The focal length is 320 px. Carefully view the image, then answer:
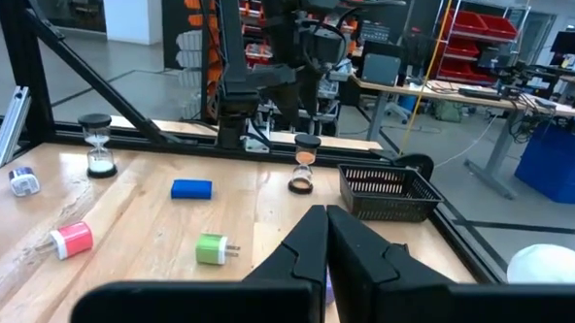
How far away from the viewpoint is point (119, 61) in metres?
4.70

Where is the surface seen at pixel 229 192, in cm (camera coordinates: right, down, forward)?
(-9.9, 5.3, 54.3)

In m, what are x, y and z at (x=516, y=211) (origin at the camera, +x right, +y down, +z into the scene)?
(1.766, 0.390, 2.374)

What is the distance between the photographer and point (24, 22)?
53.1cm

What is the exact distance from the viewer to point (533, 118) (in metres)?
2.61

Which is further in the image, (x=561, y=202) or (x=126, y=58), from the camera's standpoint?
(x=126, y=58)

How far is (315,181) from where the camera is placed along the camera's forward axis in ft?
2.02

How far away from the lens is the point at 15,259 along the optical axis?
359 millimetres

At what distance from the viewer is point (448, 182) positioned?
2695 millimetres

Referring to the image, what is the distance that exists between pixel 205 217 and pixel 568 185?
10.532 feet

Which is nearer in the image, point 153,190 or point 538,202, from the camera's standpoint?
point 153,190

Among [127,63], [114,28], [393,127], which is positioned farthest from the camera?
[114,28]

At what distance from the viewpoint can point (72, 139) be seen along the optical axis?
24.64 inches

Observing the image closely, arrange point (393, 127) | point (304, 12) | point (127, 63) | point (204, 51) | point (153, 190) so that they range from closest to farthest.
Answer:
point (304, 12) → point (153, 190) → point (204, 51) → point (393, 127) → point (127, 63)

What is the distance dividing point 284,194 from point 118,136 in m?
0.37

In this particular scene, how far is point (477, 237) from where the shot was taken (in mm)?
2006

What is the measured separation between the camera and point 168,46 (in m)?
4.34

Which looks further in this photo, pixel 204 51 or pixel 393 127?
pixel 393 127

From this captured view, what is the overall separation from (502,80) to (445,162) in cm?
88.3

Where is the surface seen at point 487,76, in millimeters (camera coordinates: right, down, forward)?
(2869, -1230, 4449)

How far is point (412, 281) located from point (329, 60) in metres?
0.42

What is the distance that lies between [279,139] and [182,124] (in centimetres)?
24.0

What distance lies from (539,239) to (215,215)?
8.049ft
